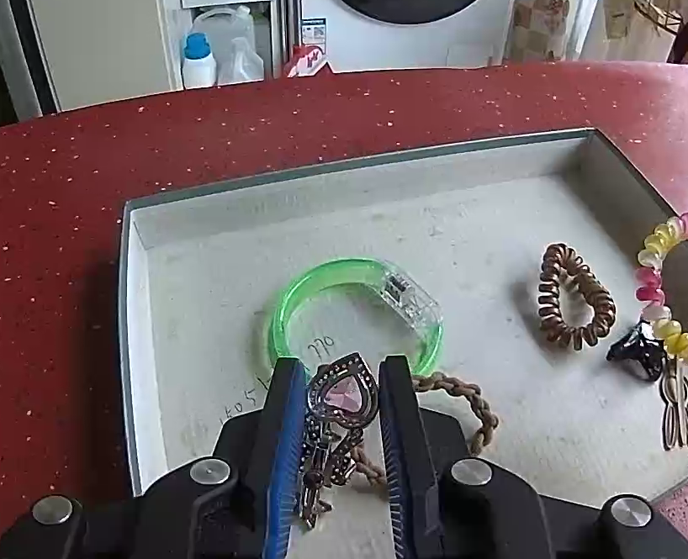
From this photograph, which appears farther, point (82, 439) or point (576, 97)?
point (576, 97)

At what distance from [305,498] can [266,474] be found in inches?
4.65

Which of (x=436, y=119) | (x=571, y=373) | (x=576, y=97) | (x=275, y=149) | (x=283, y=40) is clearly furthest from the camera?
(x=283, y=40)

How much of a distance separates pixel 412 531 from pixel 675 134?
1.421ft

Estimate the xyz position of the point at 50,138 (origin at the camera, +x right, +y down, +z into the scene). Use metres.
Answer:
(-0.225, -0.104, 0.341)

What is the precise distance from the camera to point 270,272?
0.260m

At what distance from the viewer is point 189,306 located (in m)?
0.246

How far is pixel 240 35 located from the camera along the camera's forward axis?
113.3 centimetres

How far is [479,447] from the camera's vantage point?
0.199m

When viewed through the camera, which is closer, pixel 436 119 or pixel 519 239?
pixel 519 239

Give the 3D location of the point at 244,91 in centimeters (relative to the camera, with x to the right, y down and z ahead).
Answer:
(-7.7, -14.4, 37.5)

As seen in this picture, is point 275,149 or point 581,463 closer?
point 581,463

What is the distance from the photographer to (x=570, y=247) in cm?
27.8

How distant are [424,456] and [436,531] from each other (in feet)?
0.056

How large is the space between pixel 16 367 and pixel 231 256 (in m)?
0.130

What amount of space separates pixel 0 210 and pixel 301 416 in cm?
30.3

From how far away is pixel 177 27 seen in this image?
1.022m

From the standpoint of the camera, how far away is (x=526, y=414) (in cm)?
21.3

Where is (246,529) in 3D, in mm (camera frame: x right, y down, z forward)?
(-14, 37, 69)

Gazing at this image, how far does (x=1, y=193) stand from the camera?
11.89 inches

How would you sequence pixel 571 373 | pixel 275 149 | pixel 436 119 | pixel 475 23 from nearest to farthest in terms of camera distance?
pixel 571 373 < pixel 275 149 < pixel 436 119 < pixel 475 23

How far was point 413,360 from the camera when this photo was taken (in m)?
0.230

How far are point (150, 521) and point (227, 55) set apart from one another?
3.937 feet
